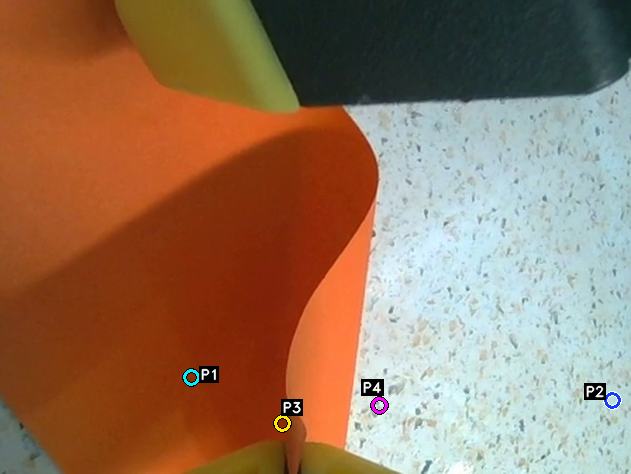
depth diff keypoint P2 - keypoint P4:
7.9 cm
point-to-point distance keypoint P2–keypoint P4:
13.3 cm
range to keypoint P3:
13.0 cm
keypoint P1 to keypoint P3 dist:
2.8 cm
